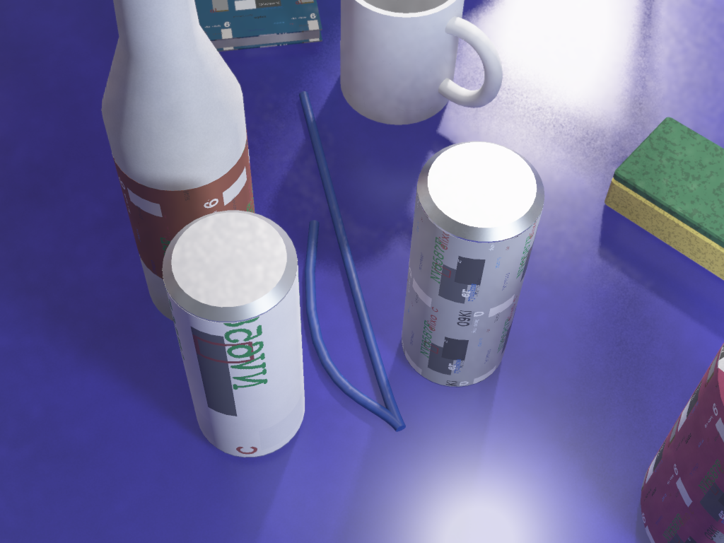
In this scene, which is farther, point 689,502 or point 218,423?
point 218,423

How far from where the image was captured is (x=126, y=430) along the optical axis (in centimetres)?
52.4

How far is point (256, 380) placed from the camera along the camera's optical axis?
45.0 centimetres

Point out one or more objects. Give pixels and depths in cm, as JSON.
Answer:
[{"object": "can", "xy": [468, 259], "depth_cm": 44.3}]

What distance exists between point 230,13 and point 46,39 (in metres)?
0.116

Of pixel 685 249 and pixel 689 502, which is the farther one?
pixel 685 249

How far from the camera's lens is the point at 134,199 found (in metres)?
0.477

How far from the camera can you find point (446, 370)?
1.714ft

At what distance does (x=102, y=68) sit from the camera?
0.657m

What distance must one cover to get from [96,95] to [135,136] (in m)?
0.222

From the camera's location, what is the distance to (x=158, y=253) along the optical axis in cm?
50.6

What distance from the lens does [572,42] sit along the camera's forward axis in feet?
2.226

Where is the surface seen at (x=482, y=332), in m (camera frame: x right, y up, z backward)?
(0.055, -0.028, -0.493)

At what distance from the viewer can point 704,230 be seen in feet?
1.847

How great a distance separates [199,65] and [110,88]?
0.134 ft

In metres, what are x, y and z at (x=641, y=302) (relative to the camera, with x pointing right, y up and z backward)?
(0.149, -0.016, -0.571)

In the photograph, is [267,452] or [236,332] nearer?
[236,332]

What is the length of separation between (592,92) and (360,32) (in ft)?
0.518
